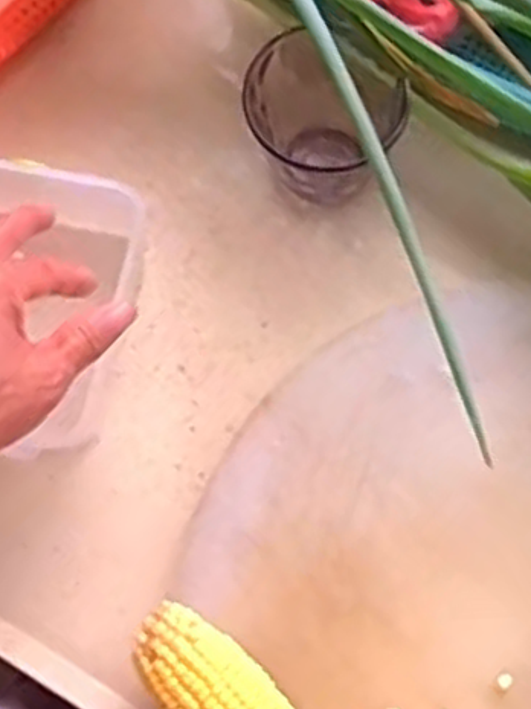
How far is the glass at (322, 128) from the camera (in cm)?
56.8
